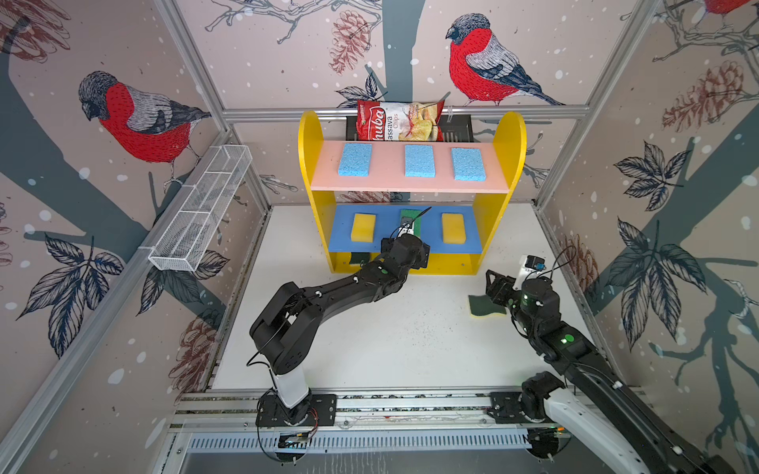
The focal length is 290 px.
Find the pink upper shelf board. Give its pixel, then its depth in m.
(386, 173), 0.740 m
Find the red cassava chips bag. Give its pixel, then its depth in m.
(420, 121), 0.877 m
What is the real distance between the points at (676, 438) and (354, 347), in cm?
68.7
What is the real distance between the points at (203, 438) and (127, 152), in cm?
70.6
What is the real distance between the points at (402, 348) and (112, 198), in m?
0.792
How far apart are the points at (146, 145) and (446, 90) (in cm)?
83.6
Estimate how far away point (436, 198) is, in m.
1.263
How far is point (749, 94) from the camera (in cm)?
52.0
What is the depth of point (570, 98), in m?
0.933
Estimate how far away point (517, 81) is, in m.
0.905
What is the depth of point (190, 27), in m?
0.772
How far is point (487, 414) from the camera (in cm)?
73.0
